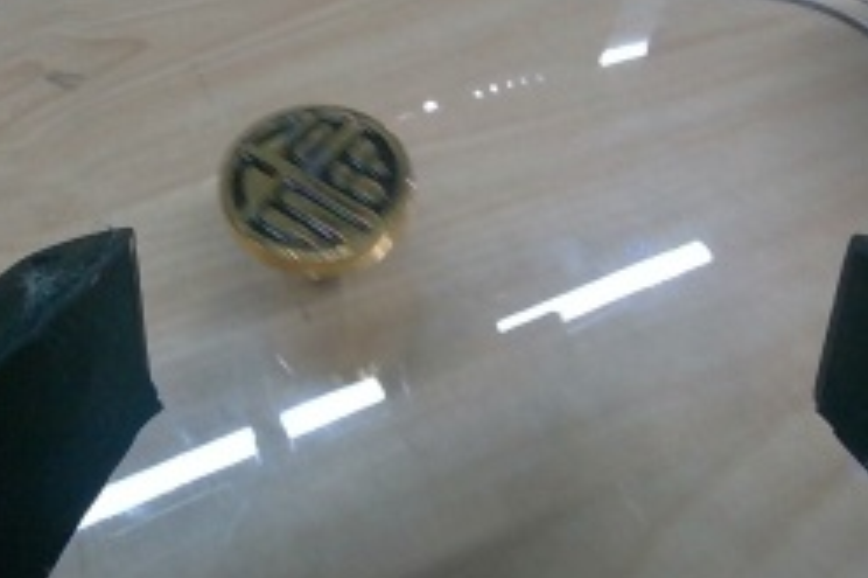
Question: What is the distance between the round gold knob seen at (316, 183) and the lid seen at (652, 401), measured point to point?
Answer: 75 mm

Question: The round gold knob seen at (316, 183): how wide?
Answer: 31 mm

